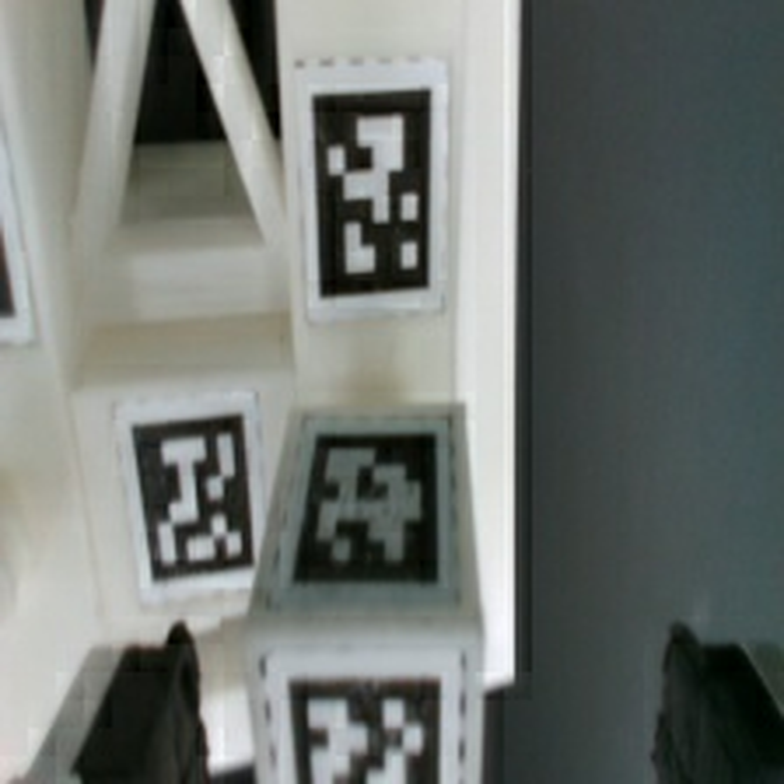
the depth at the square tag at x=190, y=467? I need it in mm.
about 108 millimetres

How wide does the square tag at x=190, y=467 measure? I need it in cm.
about 2.5 centimetres

